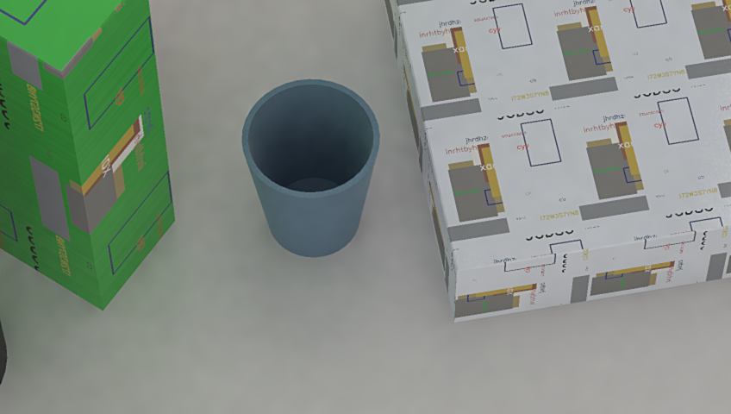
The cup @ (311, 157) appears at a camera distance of 149cm.
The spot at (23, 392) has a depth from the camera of 145cm.
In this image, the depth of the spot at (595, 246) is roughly 143cm.
